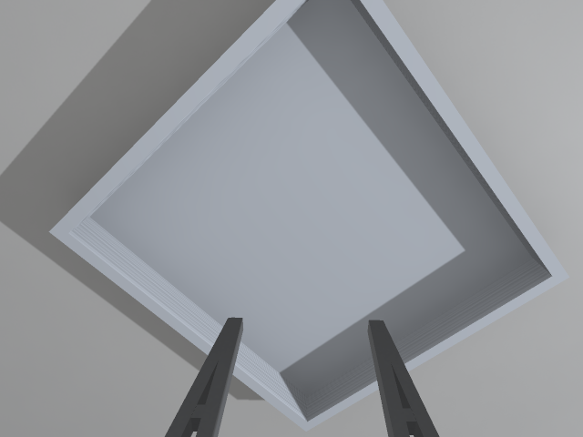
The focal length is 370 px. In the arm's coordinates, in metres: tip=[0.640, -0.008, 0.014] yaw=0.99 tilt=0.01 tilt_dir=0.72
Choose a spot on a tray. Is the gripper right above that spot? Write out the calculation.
Tray: at (314, 209)
Where the gripper would land: (306, 205)
Offset right in the image ~ 0.004 m
Offset up in the image ~ -0.002 m
Image right, in the arm's axes = (cos(yaw), sin(yaw)) = (cos(0.99), sin(0.99)) = (0.549, 0.836)
Image up, in the arm's axes = (-sin(yaw), cos(yaw)) = (-0.836, 0.549)
Move = offset right * image right + offset up * image up = 0.004 * (0.549, 0.836) + (-0.002) * (-0.836, 0.549) = (0.004, 0.002) m
Target = tip + move = (0.640, -0.008) + (0.004, 0.002) = (0.644, -0.006) m
Distance to move = sqrt(0.004**2 + 0.002**2) = 0.004 m
Lined up (within 0.02 m)? 0.004 < 0.02, so yes
